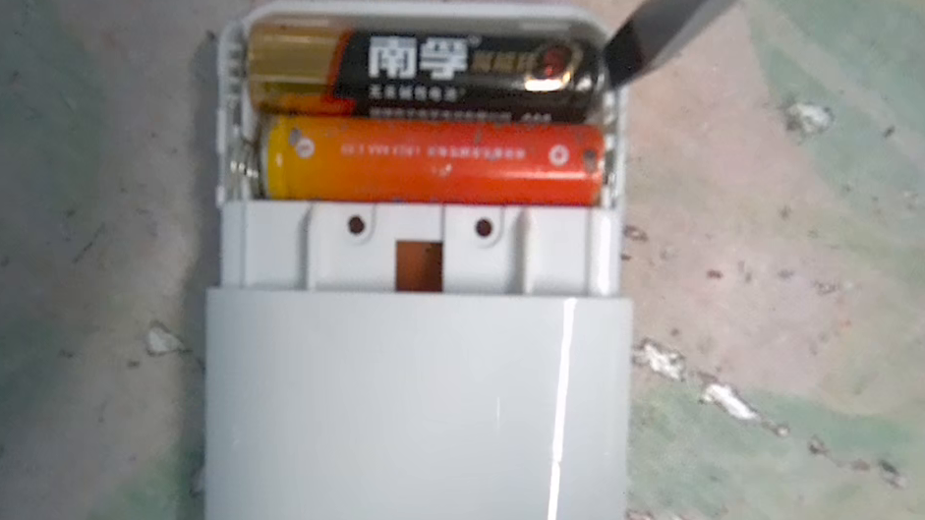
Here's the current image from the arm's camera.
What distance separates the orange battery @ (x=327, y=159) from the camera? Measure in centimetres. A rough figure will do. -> 8cm
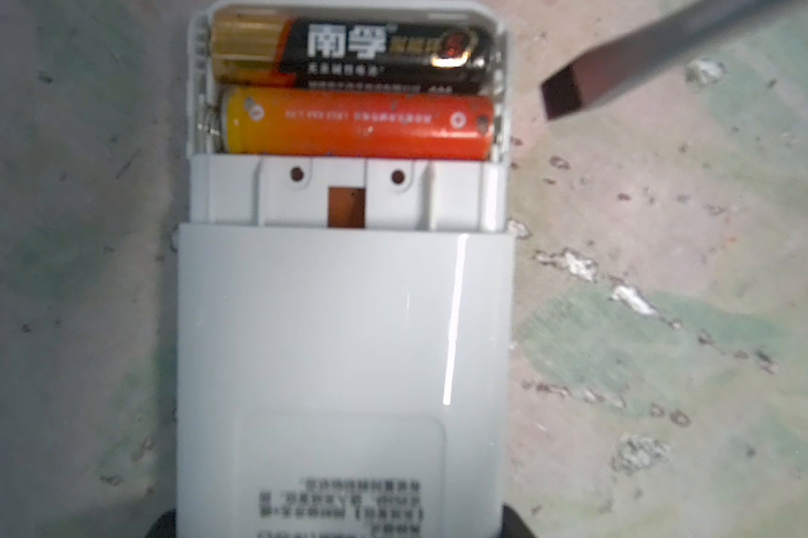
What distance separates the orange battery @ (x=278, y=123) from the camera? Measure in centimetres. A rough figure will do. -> 8cm
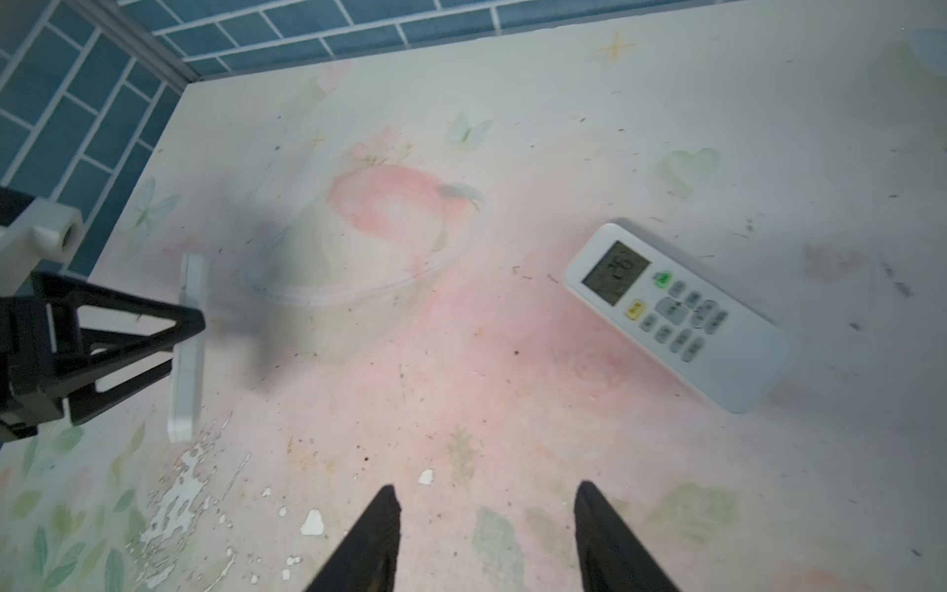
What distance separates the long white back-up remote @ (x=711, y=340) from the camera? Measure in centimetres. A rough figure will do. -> 20cm
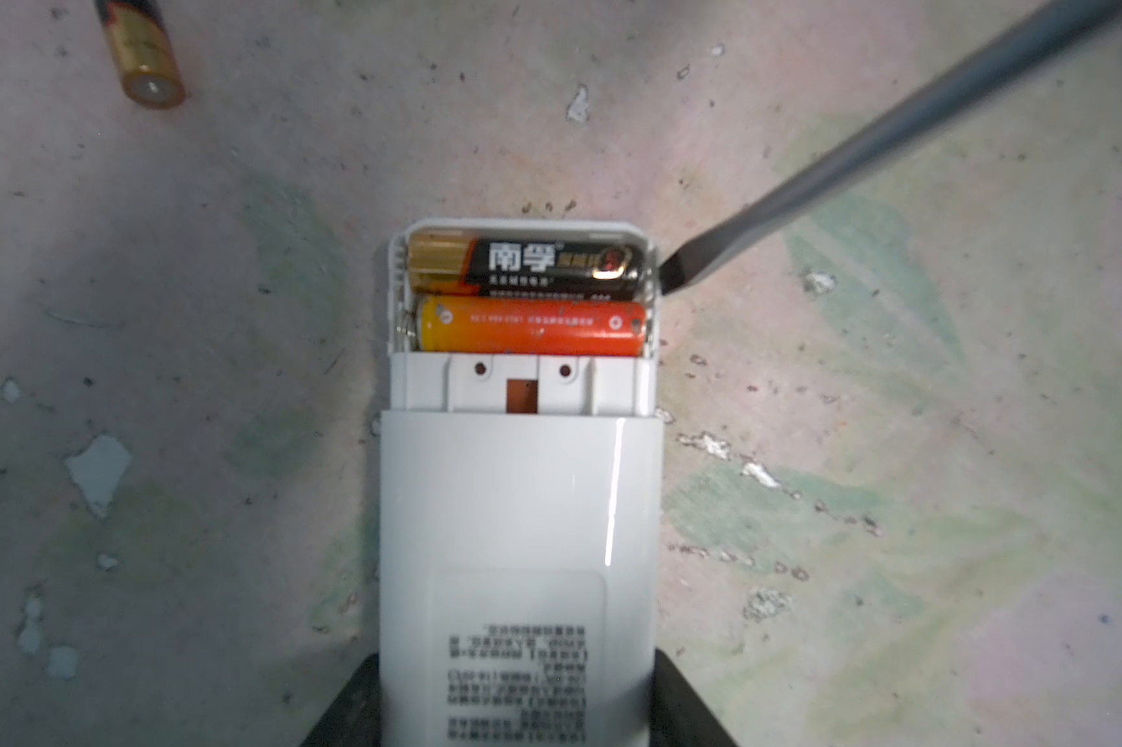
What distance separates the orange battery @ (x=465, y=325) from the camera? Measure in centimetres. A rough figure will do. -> 8cm
